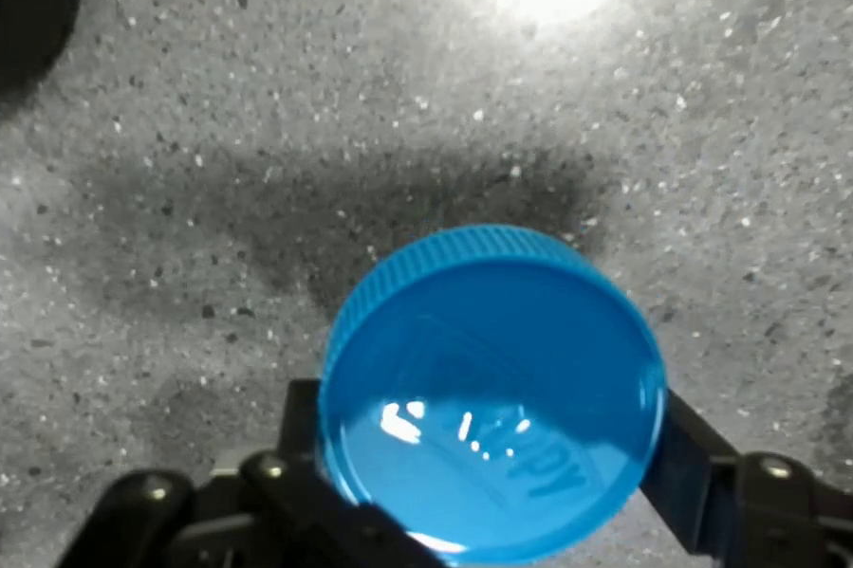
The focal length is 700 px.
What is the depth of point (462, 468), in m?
0.151
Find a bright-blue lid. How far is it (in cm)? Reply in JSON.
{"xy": [495, 376], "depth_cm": 14.5}
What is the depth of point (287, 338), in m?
0.213
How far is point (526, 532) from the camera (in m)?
0.152
